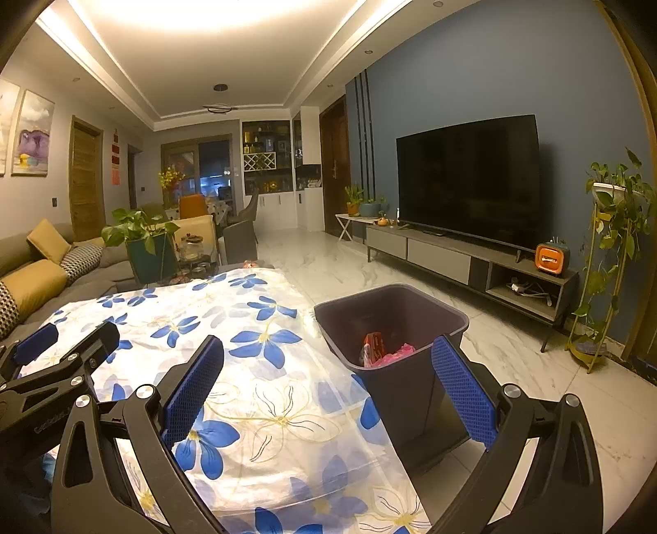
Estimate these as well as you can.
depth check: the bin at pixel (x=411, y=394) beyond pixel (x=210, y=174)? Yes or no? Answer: No.
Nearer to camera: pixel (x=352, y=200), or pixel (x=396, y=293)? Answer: Pixel (x=396, y=293).
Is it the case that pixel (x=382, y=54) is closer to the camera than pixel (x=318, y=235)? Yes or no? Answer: Yes.
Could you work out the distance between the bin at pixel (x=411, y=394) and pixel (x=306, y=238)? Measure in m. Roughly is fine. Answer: 3.8 m.
